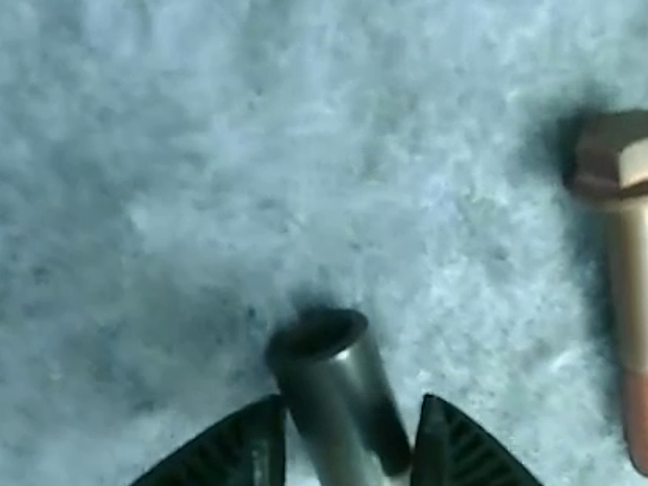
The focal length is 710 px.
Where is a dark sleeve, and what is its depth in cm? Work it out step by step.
Position in the image: (337, 400)
Edges: (300, 435), (392, 394)
Apparent size = sqrt((392 - 300)^2 + (435 - 394)^2) = 101 px
True size ≈ 1.7 cm
Distance from the camera = focal length * true size / apparent size = 710 * 1.7 / 101 = 12.0 cm
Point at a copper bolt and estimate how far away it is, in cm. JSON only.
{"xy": [636, 305], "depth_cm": 12.6}
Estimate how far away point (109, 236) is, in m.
0.112
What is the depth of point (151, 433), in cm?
12.7
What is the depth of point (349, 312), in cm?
12.5
